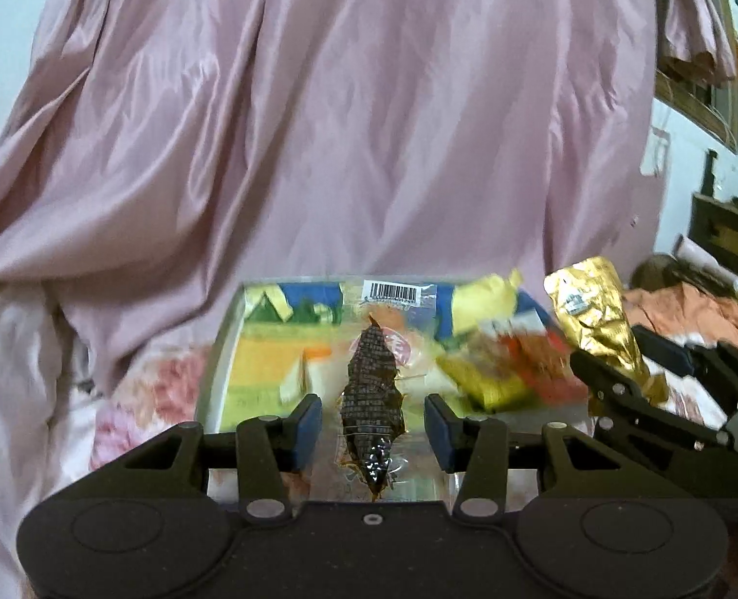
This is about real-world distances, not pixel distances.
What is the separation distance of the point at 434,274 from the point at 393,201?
15.0 cm

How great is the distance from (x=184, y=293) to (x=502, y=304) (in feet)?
1.304

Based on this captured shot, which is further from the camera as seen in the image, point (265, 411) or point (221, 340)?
point (221, 340)

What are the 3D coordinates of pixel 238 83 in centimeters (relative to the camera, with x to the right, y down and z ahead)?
(-14.4, -24.1, 33.3)

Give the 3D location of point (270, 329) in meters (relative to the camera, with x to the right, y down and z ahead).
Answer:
(-0.106, 0.032, 0.385)

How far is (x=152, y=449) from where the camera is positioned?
0.243 ft

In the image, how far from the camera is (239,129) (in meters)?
0.357

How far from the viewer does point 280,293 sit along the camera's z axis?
425 millimetres

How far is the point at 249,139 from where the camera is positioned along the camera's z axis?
0.359 meters

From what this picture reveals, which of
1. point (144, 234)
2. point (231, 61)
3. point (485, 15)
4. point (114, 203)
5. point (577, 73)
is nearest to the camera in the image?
point (114, 203)

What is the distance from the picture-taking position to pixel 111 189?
25.8 centimetres

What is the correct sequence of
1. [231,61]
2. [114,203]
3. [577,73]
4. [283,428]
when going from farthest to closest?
[577,73] → [231,61] → [114,203] → [283,428]

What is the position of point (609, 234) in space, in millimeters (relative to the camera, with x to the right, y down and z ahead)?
(499, -142, 630)

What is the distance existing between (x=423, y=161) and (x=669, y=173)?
772 millimetres

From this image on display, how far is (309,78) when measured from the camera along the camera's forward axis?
45.0 cm

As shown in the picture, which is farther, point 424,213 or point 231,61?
point 424,213

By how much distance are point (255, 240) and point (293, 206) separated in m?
0.072

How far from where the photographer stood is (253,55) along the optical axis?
0.330 m

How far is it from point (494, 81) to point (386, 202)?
0.249 meters

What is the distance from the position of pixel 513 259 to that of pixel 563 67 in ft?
1.341

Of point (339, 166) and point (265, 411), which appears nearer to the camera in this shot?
point (265, 411)

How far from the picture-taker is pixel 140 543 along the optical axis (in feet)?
0.135

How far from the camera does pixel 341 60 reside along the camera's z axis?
17.70 inches
